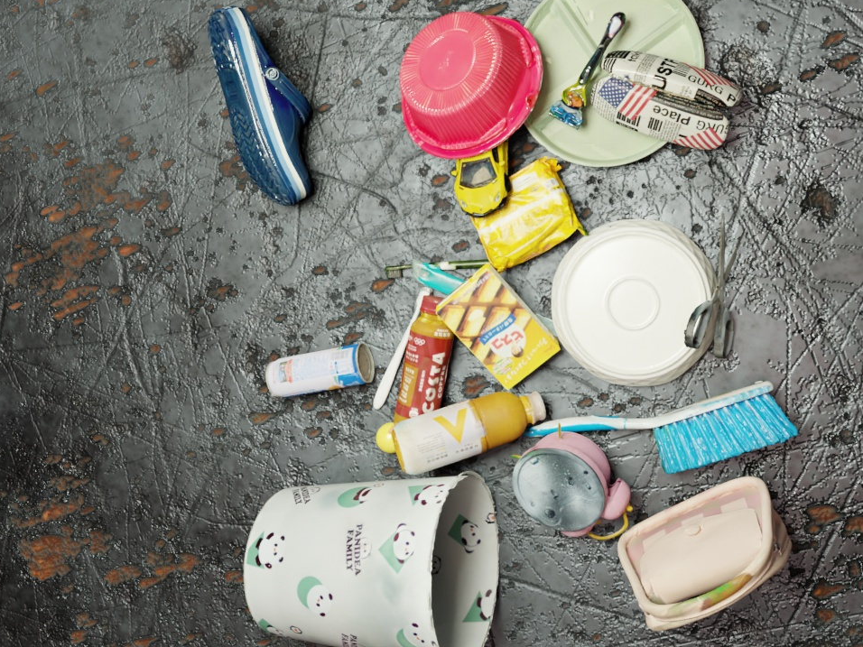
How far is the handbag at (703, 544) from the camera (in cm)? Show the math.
Opposite edges: (631, 586), (781, 519)
True size across the view ≈ 18.1 cm
Apparent size = √((781 - 631)² + (586 - 519)²) = 164 px
Focal length ≈ 830 px
Depth = focal length × true size / apparent size = 830 × 18.1 / 164 = 91.6 cm
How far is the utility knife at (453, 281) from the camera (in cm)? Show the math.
Opposite edges: (411, 267), (552, 324)
True size across the view ≈ 19.3 cm
Apparent size = √((552 - 411)² + (324 - 267)²) = 152 px
Depth = focal length × true size / apparent size = 830 × 19.3 / 152 = 105.4 cm
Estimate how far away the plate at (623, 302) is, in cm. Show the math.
Opposite edges: (632, 219), (632, 386)
True size across the view ≈ 20.1 cm
Apparent size = 386 - 219 = 167 px
Depth = focal length × true size / apparent size = 830 × 20.1 / 167 = 99.9 cm
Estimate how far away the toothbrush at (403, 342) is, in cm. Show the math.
Opposite edges: (425, 287), (375, 410)
True size across the view ≈ 17.4 cm
Apparent size = √((425 - 375)² + (410 - 287)²) = 133 px
Depth = focal length × true size / apparent size = 830 × 17.4 / 133 = 108.6 cm
